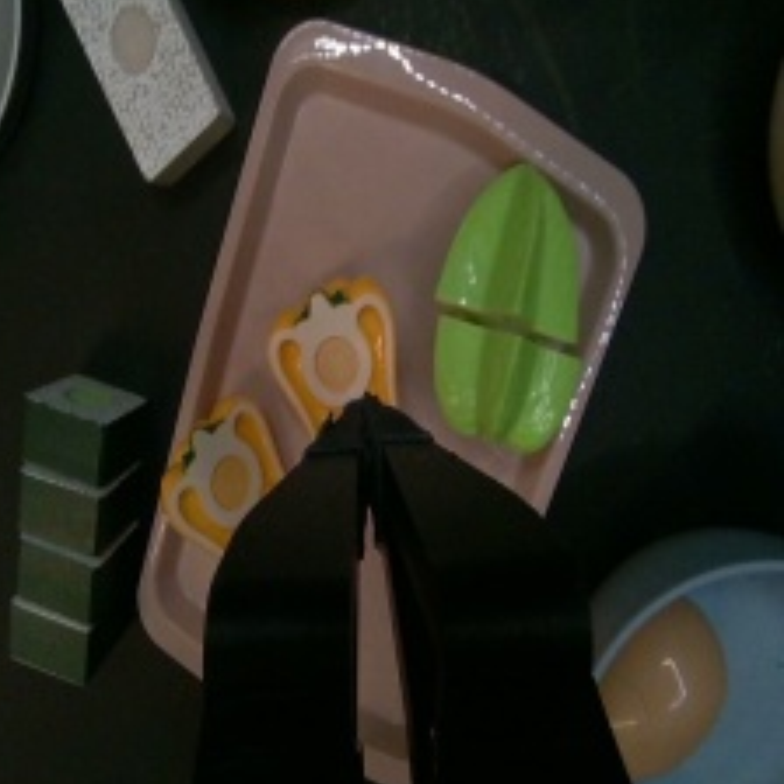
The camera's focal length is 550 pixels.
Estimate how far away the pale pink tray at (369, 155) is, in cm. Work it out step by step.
Real size ≈ 15.2 cm
Opposite edges: (230, 227), (609, 329)
Size in pixels = √((609 − 230)² + (329 − 227)²) = 392 px
Depth = focal length × real size ÷ size in pixels = 550 × 15.2 ÷ 392 = 21.3 cm
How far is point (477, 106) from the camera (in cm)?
20.5
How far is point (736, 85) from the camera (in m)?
0.202
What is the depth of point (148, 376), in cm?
25.2
